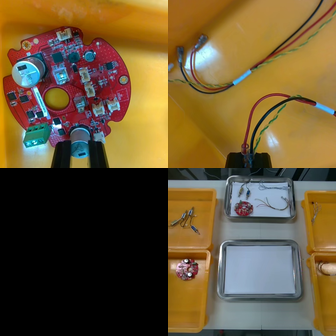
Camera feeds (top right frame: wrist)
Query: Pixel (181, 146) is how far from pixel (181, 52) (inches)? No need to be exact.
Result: From pixel (181, 52) to pixel (181, 146) it is 4 in.
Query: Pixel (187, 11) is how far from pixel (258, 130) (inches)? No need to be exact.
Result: From pixel (258, 130) to pixel (187, 11) it is 6 in.
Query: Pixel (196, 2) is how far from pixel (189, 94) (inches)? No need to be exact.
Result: From pixel (189, 94) to pixel (196, 2) it is 4 in.
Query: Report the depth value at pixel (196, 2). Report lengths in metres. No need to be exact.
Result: Seen from the camera, pixel (196, 2) lies at a depth of 0.10 m.
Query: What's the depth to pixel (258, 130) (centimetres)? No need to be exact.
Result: Relative to the camera, pixel (258, 130) sits at a depth of 17 cm.
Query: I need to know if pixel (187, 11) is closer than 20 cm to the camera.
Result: yep
